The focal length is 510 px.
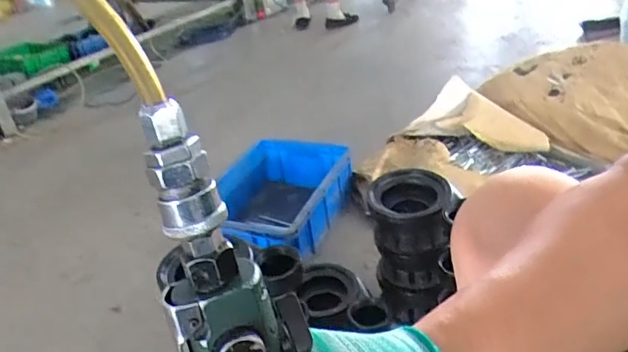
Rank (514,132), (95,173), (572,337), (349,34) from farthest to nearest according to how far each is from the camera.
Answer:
(349,34)
(95,173)
(514,132)
(572,337)

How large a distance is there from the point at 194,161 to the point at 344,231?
3.521 ft

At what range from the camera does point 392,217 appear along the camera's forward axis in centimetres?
83.3

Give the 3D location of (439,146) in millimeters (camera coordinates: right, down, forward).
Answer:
(327, -78, 1331)

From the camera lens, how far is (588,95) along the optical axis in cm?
124.3

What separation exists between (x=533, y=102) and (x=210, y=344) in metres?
1.274

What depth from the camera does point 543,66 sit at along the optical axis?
1.391 m

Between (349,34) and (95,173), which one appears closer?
(95,173)

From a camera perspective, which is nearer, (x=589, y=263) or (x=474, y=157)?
(x=589, y=263)

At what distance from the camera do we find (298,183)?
4.595 ft

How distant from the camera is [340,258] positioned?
119.0 cm

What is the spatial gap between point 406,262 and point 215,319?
0.755 m

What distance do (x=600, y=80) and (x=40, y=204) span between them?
4.950 ft

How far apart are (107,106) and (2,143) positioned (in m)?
0.411

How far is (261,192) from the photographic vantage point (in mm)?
1365

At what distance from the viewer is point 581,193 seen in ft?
1.175

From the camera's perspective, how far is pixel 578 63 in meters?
1.364

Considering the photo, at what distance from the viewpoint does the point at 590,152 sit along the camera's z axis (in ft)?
4.253

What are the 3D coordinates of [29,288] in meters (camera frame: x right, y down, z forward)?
(-0.634, 0.252, 1.138)

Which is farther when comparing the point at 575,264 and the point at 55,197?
the point at 55,197

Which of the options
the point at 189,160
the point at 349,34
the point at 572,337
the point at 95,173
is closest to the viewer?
the point at 189,160

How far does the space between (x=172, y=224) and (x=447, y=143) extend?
1.238m

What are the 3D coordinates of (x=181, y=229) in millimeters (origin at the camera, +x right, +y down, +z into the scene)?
(-48, 19, 185)
